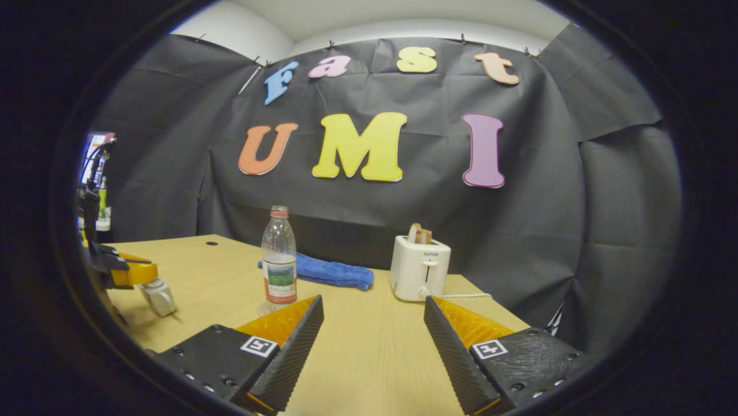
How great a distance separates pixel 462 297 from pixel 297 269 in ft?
1.507

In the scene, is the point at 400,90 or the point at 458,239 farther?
the point at 400,90

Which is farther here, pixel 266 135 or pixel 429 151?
pixel 266 135

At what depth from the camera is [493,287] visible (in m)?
0.535

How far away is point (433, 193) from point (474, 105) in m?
0.444

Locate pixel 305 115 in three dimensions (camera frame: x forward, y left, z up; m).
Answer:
(0.805, 0.296, 0.480)

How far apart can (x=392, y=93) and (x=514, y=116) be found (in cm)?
50.4

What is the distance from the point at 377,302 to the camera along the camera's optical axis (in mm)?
422

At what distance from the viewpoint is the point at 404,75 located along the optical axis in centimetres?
71.9

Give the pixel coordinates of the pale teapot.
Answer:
[158, 297]

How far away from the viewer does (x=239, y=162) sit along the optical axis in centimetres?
85.2

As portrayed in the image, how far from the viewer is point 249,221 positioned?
792 millimetres

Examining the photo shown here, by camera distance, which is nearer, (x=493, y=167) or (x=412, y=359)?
(x=412, y=359)

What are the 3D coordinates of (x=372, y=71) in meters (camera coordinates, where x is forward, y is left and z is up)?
(0.765, -0.009, 0.744)

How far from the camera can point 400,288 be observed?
44.0cm

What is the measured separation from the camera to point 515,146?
53.9cm

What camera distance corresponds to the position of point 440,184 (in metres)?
0.606

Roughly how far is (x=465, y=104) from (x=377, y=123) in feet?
1.179

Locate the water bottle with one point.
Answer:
(279, 256)
